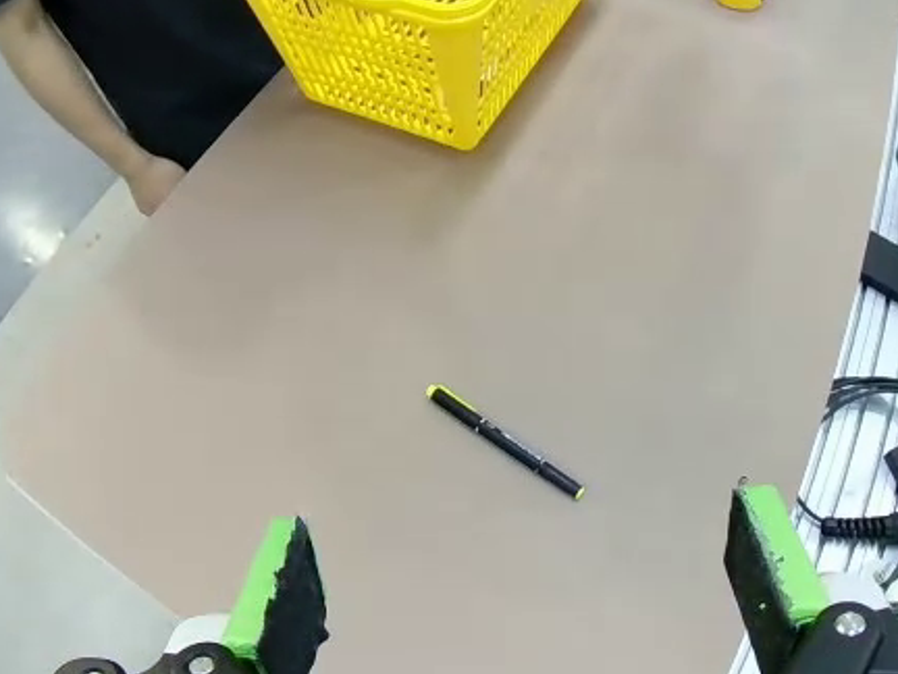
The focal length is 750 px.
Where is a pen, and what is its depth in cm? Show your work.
Position in the image: (508, 442)
Edges: (429, 387), (581, 496)
Apparent size = √((581 − 429)² + (496 − 387)²) = 187 px
Real size ≈ 13.3 cm
Depth = focal length × real size / apparent size = 750 × 13.3 / 187 = 53.3 cm
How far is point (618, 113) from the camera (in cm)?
67.8
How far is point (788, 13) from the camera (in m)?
0.747
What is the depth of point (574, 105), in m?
0.689
